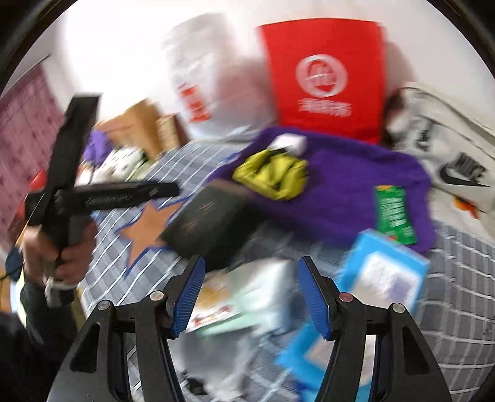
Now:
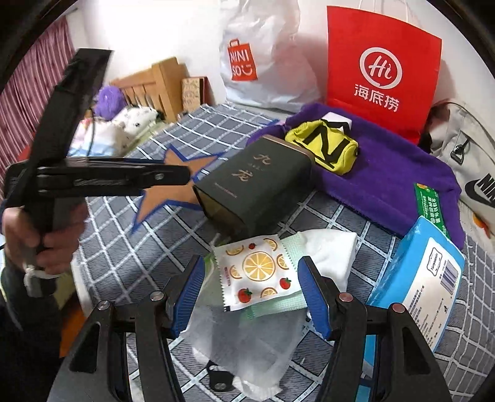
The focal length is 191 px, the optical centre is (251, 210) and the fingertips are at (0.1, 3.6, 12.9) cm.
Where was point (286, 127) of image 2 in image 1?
[239, 161]
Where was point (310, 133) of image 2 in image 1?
[261, 163]
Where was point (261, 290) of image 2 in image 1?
[208, 315]
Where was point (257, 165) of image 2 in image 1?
[206, 211]
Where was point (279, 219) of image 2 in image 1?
[231, 253]
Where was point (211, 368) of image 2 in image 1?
[185, 375]
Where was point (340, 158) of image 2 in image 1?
[286, 184]
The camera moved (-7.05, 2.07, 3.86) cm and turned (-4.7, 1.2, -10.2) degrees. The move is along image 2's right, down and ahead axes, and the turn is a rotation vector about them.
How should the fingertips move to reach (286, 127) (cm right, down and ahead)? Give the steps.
In image 1: (239, 161)
Lens distortion: too large to triangulate
Depth ≈ 28.8 cm
Right of the camera ≈ 5.7 cm
Down from the camera ≈ -13.7 cm
From the fingertips = (right, down, depth) - fingertips = (5.7, -13.7, 28.8) - (0.1, 3.6, 12.9) = (5.6, -17.3, 15.9) cm
Between the fingers? no
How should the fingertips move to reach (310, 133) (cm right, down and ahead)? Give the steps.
In image 1: (261, 163)
Lens distortion: too large to triangulate
Depth ≈ 27.8 cm
Right of the camera ≈ 9.4 cm
Down from the camera ≈ -12.4 cm
From the fingertips = (right, down, depth) - fingertips = (9.4, -12.4, 27.8) - (0.1, 3.6, 12.9) = (9.3, -16.0, 14.9) cm
Between the fingers? no
